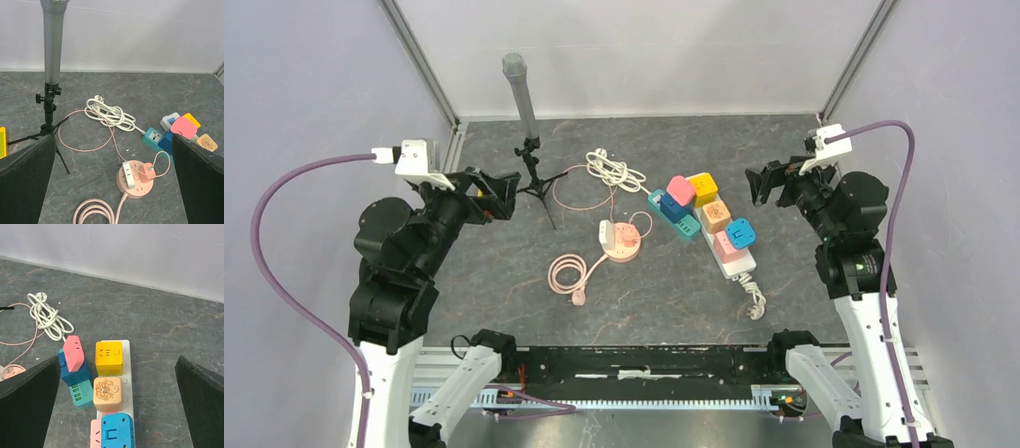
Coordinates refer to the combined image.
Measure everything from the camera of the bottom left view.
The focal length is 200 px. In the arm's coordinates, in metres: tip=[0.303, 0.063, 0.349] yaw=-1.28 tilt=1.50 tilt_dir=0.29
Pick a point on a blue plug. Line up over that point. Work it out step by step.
Blue plug: pixel (117, 431)
Spot straight below the gripper: (121, 423)
Gap right in the image ≈ -0.006 m
Gap up in the image ≈ -0.011 m
Image right, in the arm's axes = (cos(yaw), sin(yaw)) = (cos(-1.28), sin(-1.28)) = (0.287, -0.958)
Image up, in the arm's axes = (-sin(yaw), cos(yaw)) = (0.958, 0.287)
Move = gap right × image right + gap up × image up = -0.006 × (0.287, -0.958) + (-0.011) × (0.958, 0.287) = (-0.012, 0.003) m
Goal = tip + move = (0.303, 0.063) + (-0.012, 0.003) = (0.291, 0.066) m
Length of the move = √((-0.012)² + 0.003²) = 0.012 m
Already lined up (within 0.02 m)? 0.012 < 0.02, so yes
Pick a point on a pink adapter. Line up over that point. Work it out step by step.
Pink adapter: pixel (73, 353)
Spot straight below the gripper: (121, 423)
Gap right in the image ≈ -0.091 m
Gap up in the image ≈ 0.124 m
Image right, in the arm's axes = (cos(yaw), sin(yaw)) = (cos(-1.28), sin(-1.28)) = (0.287, -0.958)
Image up, in the arm's axes = (-sin(yaw), cos(yaw)) = (0.958, 0.287)
Move = gap right × image right + gap up × image up = -0.091 × (0.287, -0.958) + 0.124 × (0.958, 0.287) = (0.093, 0.123) m
Goal = tip + move = (0.303, 0.063) + (0.093, 0.123) = (0.396, 0.186) m
Length of the move = √(0.093² + 0.123²) = 0.154 m
Already lined up (within 0.02 m)? 0.154 ≥ 0.02, so no
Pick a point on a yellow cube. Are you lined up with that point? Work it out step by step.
Yellow cube: pixel (109, 358)
Spot straight below the gripper: (121, 423)
Gap right in the image ≈ -0.025 m
Gap up in the image ≈ 0.139 m
Image right, in the arm's axes = (cos(yaw), sin(yaw)) = (cos(-1.28), sin(-1.28)) = (0.287, -0.958)
Image up, in the arm's axes = (-sin(yaw), cos(yaw)) = (0.958, 0.287)
Move = gap right × image right + gap up × image up = -0.025 × (0.287, -0.958) + 0.139 × (0.958, 0.287) = (0.126, 0.064) m
Goal = tip + move = (0.303, 0.063) + (0.126, 0.064) = (0.429, 0.127) m
Length of the move = √(0.126² + 0.064²) = 0.141 m
Lined up (within 0.02 m)? 0.141 ≥ 0.02, so no
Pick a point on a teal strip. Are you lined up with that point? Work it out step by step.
Teal strip: pixel (81, 393)
Spot straight below the gripper: (121, 423)
Gap right in the image ≈ -0.091 m
Gap up in the image ≈ 0.084 m
Image right, in the arm's axes = (cos(yaw), sin(yaw)) = (cos(-1.28), sin(-1.28)) = (0.287, -0.958)
Image up, in the arm's axes = (-sin(yaw), cos(yaw)) = (0.958, 0.287)
Move = gap right × image right + gap up × image up = -0.091 × (0.287, -0.958) + 0.084 × (0.958, 0.287) = (0.054, 0.111) m
Goal = tip + move = (0.303, 0.063) + (0.054, 0.111) = (0.357, 0.174) m
Length of the move = √(0.054² + 0.111²) = 0.123 m
Lined up (within 0.02 m)? 0.123 ≥ 0.02, so no
